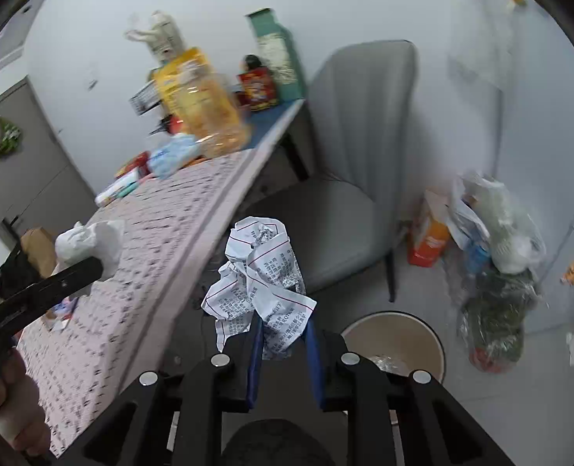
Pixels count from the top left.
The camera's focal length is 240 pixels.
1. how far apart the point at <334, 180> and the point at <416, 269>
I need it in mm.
Approximately 545 millimetres.
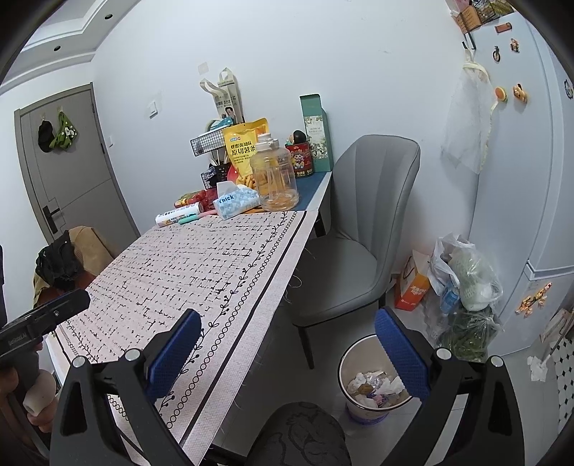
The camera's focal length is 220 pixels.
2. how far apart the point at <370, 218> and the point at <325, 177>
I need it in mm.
Approximately 249 millimetres.
